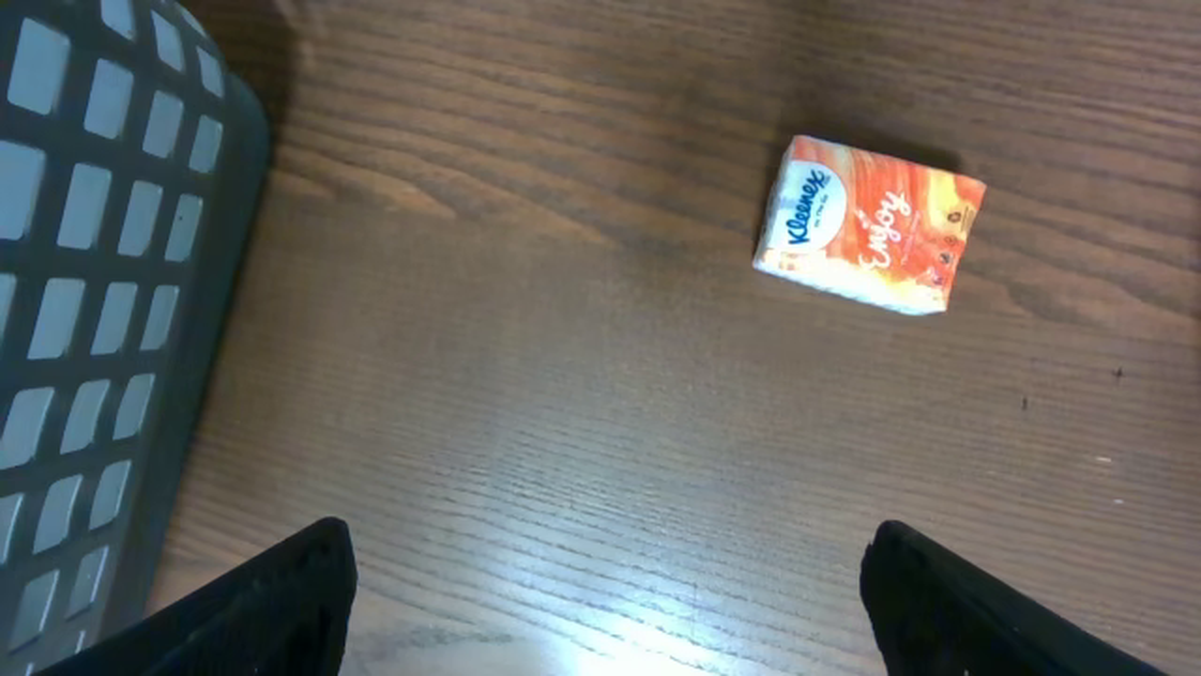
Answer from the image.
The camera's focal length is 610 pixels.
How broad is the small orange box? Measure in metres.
Approximately 0.073 m.
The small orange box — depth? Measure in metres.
Approximately 0.230 m.
